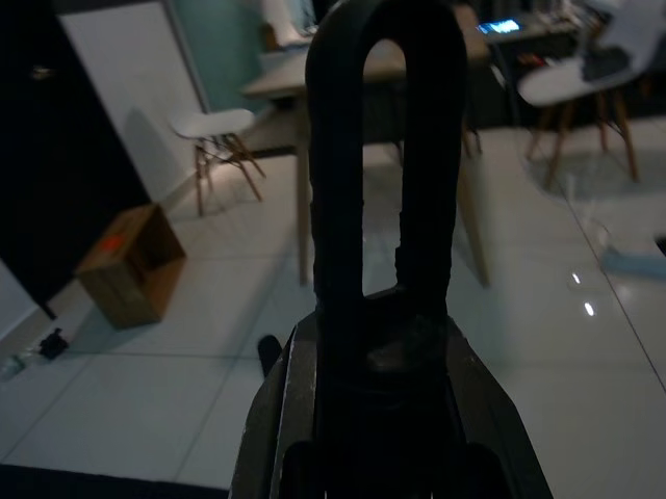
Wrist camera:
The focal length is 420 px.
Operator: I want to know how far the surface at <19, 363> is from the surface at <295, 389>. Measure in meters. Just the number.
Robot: 1.656
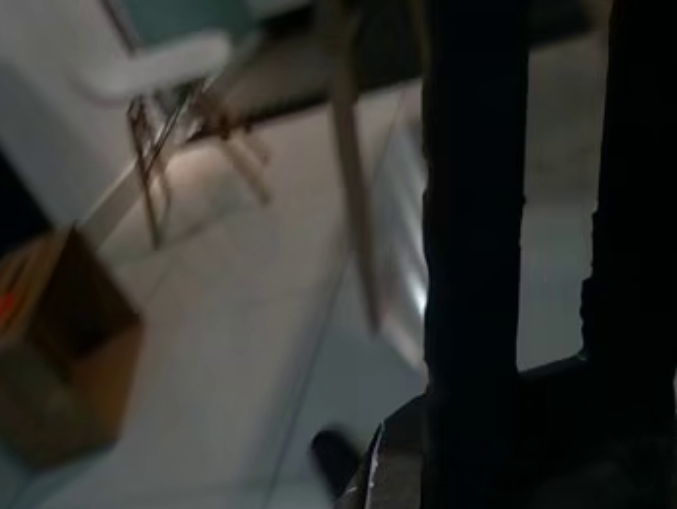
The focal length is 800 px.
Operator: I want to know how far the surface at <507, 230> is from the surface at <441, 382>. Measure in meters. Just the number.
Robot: 0.014
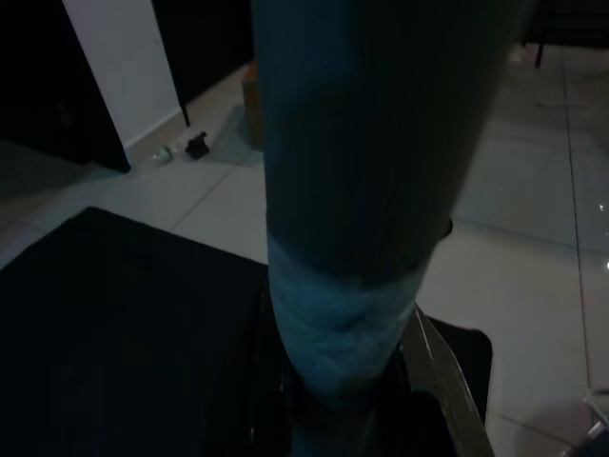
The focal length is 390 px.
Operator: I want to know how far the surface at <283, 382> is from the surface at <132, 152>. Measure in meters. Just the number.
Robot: 1.400
